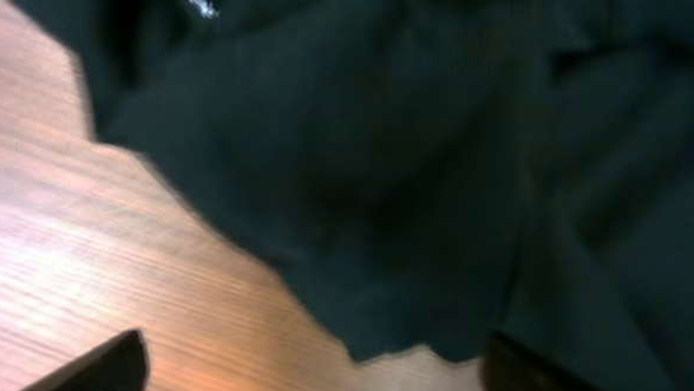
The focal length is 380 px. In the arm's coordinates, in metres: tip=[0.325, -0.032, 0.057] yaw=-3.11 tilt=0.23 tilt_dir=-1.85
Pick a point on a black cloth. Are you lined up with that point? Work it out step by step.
Black cloth: pixel (430, 148)
Spot straight below the gripper: (304, 263)
Gap right in the picture ≈ 0.047 m
Gap up in the picture ≈ 0.046 m
Picture right, in the arm's axes = (cos(yaw), sin(yaw)) = (cos(-3.11), sin(-3.11)) = (-1.000, -0.032)
Picture up, in the arm's axes = (-sin(yaw), cos(yaw)) = (0.032, -1.000)
Move = gap right · picture right + gap up · picture up = 0.047 · (-1.000, -0.032) + 0.046 · (0.032, -1.000) = (-0.046, -0.048) m
New position = tip + move = (0.325, -0.032) + (-0.046, -0.048) = (0.279, -0.080) m
Length of the move = √((-0.046)² + (-0.048)²) = 0.066 m
Lined up (within 0.02 m)? 0.066 ≥ 0.02, so no
